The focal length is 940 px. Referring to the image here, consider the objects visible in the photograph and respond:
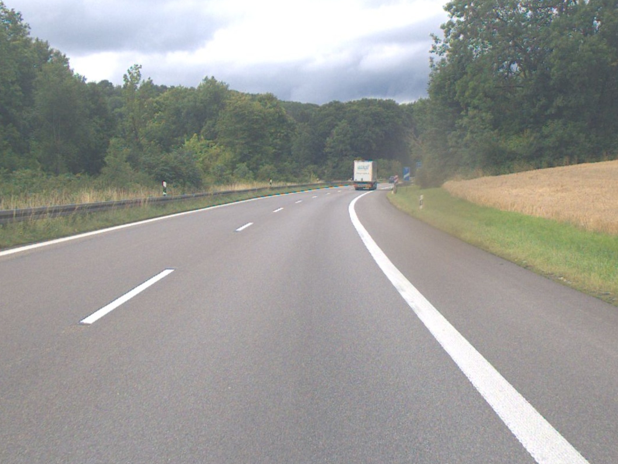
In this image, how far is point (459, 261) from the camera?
1883cm

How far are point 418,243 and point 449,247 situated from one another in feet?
4.48

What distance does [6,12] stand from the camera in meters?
60.1

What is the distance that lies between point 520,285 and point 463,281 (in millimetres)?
992

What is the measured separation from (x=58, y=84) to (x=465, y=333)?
74.8 metres

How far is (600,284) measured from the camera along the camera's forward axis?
1415cm

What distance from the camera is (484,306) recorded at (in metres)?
11.8

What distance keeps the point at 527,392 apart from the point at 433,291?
6614 millimetres

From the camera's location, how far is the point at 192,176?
206 feet

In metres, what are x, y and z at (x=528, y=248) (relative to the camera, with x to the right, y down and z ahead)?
(4.69, 0.33, 20.12)

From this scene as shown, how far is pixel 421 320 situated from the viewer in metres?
10.6

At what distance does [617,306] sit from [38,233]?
15140 millimetres

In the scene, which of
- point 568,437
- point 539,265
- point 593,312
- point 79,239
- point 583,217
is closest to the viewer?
point 568,437

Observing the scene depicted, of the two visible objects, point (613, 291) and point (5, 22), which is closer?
point (613, 291)

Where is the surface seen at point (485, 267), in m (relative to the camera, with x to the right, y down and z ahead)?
(3.25, 0.62, 17.34)

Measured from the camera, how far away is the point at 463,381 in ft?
24.8

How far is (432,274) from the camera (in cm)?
1617

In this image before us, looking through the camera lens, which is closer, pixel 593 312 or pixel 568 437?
pixel 568 437

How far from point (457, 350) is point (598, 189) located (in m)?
41.9

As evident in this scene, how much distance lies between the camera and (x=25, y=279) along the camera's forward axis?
14476mm

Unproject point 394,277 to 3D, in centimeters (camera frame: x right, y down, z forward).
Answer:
(141, 71, 1551)

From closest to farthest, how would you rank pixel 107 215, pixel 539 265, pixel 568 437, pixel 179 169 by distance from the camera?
pixel 568 437
pixel 539 265
pixel 107 215
pixel 179 169

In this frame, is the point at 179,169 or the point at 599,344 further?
the point at 179,169
